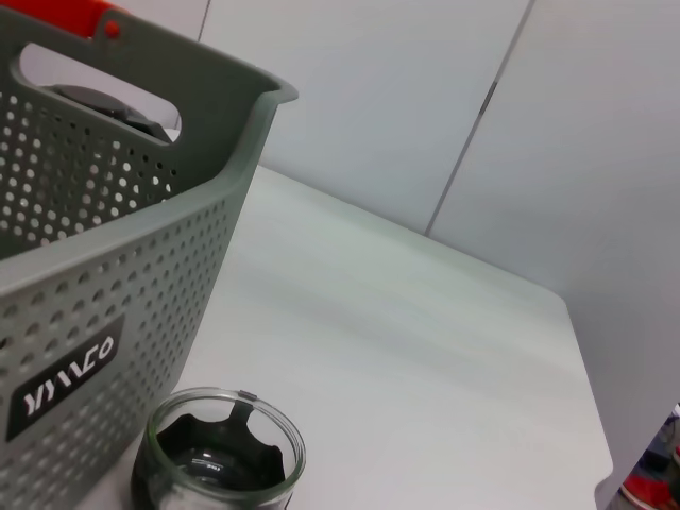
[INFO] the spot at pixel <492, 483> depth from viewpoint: 42 cm
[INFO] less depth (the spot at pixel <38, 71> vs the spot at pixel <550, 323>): The spot at pixel <38, 71>
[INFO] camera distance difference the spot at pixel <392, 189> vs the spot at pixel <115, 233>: 63 cm
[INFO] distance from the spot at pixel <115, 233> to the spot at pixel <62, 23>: 23 cm
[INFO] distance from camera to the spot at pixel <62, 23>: 37 cm
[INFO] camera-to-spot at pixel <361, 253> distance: 71 cm
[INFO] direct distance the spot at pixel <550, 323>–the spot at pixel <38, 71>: 57 cm
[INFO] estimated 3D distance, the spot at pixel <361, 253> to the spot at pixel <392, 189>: 16 cm
